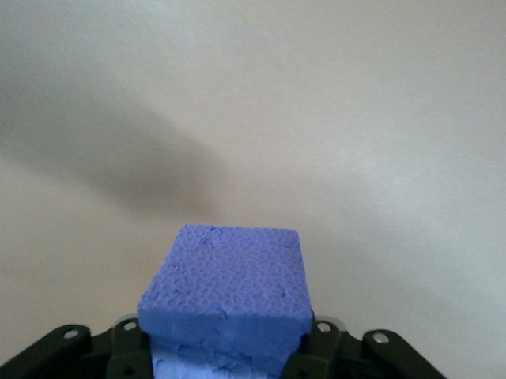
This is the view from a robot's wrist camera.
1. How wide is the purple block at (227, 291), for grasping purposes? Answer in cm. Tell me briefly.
Something like 6 cm.
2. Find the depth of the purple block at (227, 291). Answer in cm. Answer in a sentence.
It's roughly 11 cm from the lens.
